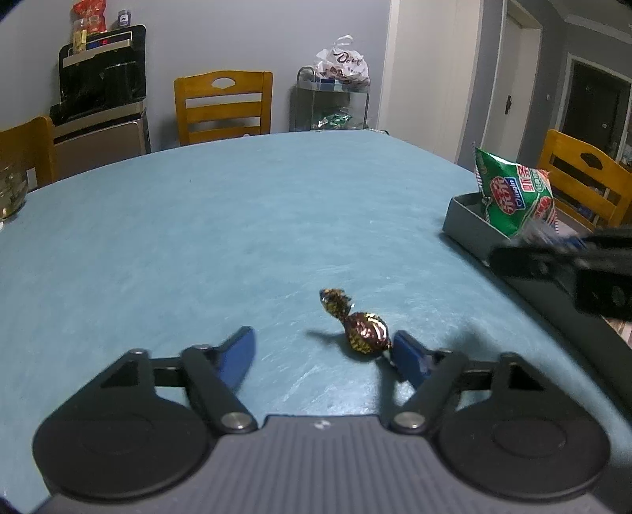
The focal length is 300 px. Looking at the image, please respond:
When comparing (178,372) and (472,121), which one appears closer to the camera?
(178,372)

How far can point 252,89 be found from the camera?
1.06 metres

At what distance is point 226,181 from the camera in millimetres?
348

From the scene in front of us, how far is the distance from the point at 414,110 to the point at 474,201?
6.337ft

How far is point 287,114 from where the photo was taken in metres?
1.37

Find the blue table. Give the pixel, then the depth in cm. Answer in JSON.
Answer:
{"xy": [197, 237], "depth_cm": 24.6}

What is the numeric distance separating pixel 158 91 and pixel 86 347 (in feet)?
4.29

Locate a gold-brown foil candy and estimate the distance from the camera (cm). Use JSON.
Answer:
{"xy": [362, 325], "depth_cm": 15.7}

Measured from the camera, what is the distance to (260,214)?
0.930 ft

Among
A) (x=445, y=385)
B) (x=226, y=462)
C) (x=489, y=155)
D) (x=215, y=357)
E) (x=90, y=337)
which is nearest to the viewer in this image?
(x=226, y=462)

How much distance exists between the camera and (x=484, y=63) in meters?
1.69

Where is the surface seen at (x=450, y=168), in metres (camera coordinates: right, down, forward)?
(0.237, -0.174, 0.486)

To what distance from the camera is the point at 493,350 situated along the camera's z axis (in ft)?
0.55

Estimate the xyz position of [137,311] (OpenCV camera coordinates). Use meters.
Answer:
(-0.126, 0.033, 0.170)

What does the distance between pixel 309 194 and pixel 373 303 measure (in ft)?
0.57

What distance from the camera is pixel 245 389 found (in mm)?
139

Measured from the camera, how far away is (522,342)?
0.17 metres

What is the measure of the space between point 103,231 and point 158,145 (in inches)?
45.76

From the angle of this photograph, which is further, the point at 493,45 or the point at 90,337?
the point at 493,45
